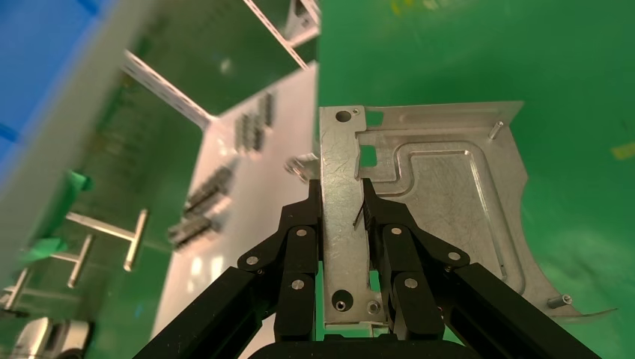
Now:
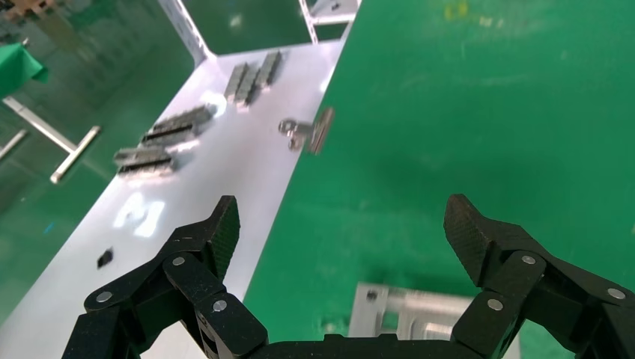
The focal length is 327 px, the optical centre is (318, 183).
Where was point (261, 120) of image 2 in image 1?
[274, 162]
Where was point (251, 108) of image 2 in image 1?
[262, 154]
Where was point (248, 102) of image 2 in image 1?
[257, 149]
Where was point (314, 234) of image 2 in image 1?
hidden
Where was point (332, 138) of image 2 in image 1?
hidden
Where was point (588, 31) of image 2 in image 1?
out of view
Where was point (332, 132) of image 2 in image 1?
hidden
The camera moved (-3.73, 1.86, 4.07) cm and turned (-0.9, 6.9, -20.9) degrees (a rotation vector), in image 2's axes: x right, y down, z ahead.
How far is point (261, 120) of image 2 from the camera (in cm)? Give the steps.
In image 1: (274, 162)
Lens distortion: small
Without the rotation = (274, 162) rotated by (0.9, -6.9, 20.9) degrees = (246, 135)
Parallax in x = 246 − 261 = -15 px
Pixels from centre = 246 − 318 = -72 px
Depth = (focal length × move right − pixels from centre × move ahead) ÷ parallax = (327 × (-3.73) − (-72) × 4.07) ÷ (-15) = (-1219.71 − (-293.04)) ÷ (-15) = -926.67 ÷ (-15) = 61.8 cm
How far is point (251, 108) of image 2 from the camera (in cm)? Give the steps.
In image 1: (262, 154)
Lens distortion: small
Without the rotation = (262, 154) rotated by (0.9, -6.9, 20.9) degrees = (237, 122)
Parallax in x = 237 − 251 = -14 px
Pixels from centre = 237 − 318 = -81 px
Depth = (focal length × move right − pixels from centre × move ahead) ÷ parallax = (327 × (-3.73) − (-81) × 4.07) ÷ (-14) = (-1219.71 − (-329.67)) ÷ (-14) = -890.04 ÷ (-14) = 63.6 cm
